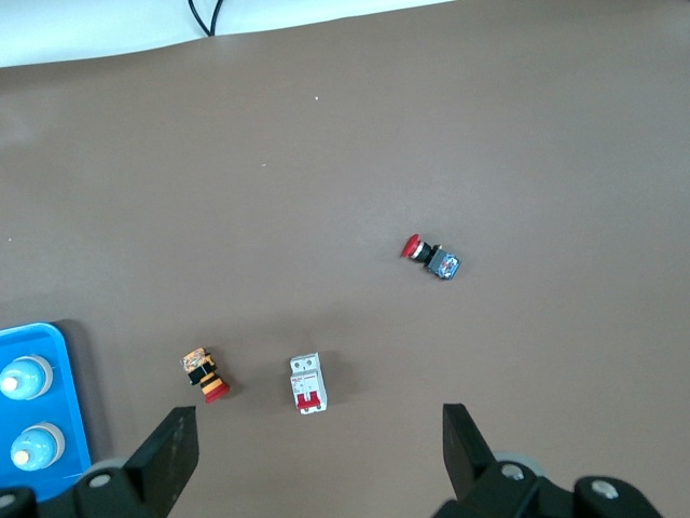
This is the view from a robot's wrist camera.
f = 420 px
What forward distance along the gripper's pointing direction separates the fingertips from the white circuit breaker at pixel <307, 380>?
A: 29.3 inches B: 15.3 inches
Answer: B
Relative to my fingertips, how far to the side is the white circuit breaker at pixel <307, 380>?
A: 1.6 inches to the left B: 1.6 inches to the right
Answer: A
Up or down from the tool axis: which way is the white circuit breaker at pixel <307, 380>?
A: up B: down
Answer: B
